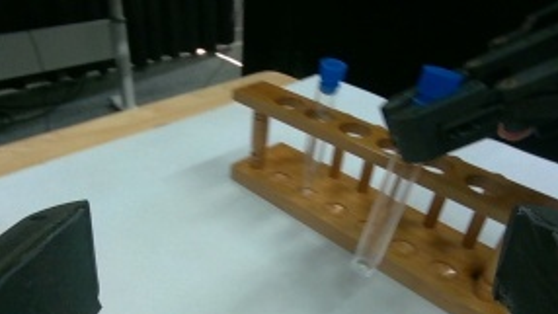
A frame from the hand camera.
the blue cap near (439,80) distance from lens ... 17.7 cm
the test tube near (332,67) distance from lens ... 27.8 cm
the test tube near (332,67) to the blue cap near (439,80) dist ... 11.1 cm
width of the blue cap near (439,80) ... 1.5 cm
